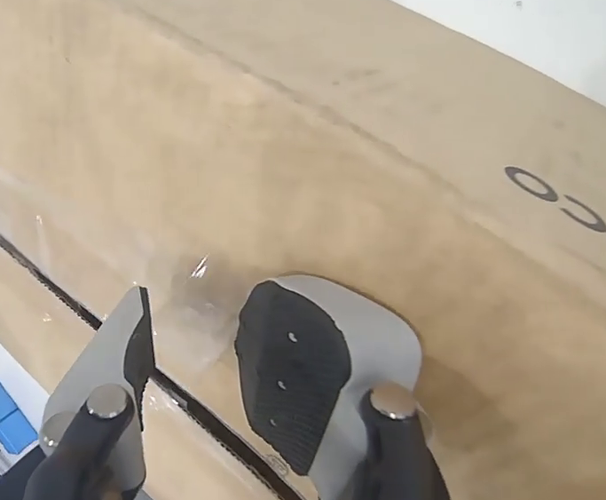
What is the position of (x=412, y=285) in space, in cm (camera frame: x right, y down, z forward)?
(2.0, 0.7, 8.4)

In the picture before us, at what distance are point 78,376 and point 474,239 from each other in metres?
0.08

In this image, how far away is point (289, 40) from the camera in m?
0.11

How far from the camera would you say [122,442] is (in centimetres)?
7.1

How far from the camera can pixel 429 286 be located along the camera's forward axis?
0.08 meters

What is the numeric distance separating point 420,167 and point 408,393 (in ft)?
0.14

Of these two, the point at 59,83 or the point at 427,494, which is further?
the point at 59,83

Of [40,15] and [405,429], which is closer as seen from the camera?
[405,429]

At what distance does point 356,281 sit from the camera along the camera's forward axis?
89mm

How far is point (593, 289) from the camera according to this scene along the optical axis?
7.0cm

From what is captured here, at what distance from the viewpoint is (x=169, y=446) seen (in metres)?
0.17

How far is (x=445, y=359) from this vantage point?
8.8 cm

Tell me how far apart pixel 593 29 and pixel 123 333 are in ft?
0.66

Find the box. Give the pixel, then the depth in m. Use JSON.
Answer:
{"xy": [285, 112], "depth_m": 0.084}

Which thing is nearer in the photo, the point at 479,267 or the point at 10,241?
the point at 479,267

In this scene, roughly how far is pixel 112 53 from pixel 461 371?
103 millimetres

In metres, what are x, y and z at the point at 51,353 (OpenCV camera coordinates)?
(-0.134, 0.054, 0.201)

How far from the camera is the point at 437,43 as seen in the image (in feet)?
0.54
